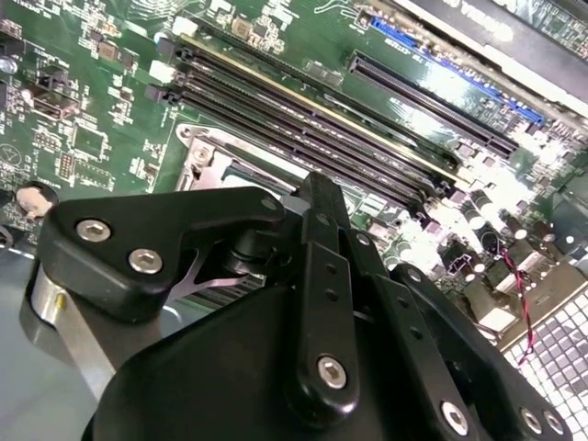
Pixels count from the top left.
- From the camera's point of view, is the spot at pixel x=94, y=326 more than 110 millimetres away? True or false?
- false
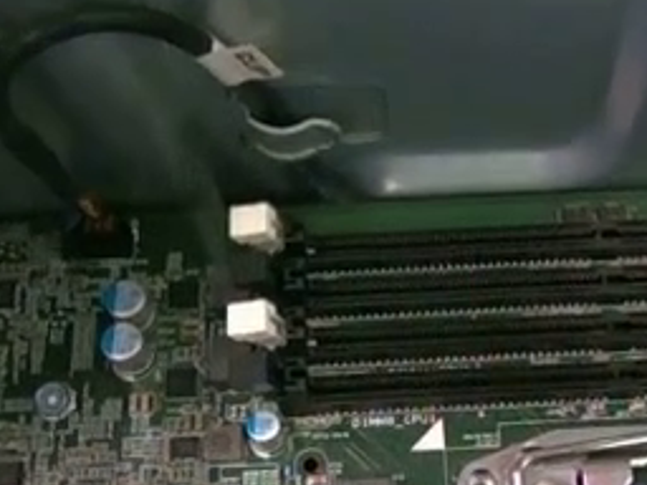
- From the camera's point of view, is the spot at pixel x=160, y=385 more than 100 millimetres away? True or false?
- true
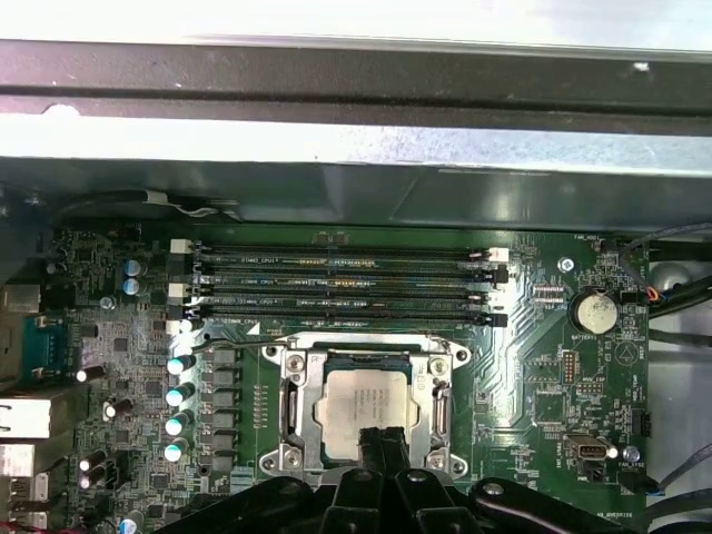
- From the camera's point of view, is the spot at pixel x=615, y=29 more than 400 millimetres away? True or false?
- false
